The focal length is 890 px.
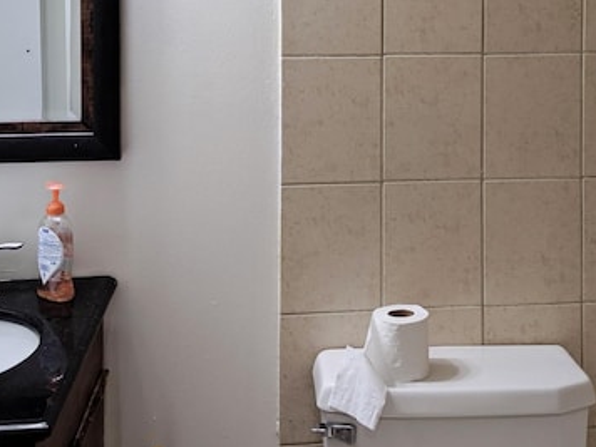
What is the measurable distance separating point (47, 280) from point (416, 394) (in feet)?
2.12

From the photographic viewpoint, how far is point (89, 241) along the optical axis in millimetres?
1660

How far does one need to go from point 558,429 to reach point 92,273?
0.87 metres

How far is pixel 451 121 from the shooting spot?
1.61 m

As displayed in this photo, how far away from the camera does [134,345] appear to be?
169 cm

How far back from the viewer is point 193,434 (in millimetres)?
1715

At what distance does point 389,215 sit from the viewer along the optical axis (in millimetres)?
1624

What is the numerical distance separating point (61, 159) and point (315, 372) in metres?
0.59

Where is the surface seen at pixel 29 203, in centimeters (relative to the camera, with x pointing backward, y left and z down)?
(-164, 49, -4)

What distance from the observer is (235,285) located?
5.51ft

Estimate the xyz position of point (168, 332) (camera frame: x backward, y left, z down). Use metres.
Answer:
(-1.69, 0.24, 0.20)

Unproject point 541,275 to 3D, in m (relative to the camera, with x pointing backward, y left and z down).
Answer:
(-1.65, -0.46, 0.10)

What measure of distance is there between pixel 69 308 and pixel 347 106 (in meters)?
0.59

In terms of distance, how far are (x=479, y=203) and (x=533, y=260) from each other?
0.15 meters

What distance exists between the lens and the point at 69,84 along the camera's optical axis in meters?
1.60

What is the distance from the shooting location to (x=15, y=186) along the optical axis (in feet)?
5.37

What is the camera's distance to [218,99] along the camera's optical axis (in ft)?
5.35

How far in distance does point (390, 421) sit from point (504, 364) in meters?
0.25
